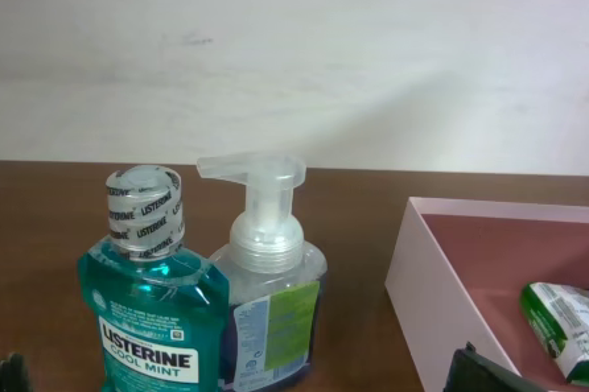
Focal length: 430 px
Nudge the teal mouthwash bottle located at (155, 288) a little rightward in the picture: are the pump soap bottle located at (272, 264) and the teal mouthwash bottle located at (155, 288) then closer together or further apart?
closer together
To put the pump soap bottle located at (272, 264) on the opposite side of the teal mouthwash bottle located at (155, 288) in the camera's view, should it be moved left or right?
left
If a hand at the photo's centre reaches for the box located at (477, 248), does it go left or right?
right
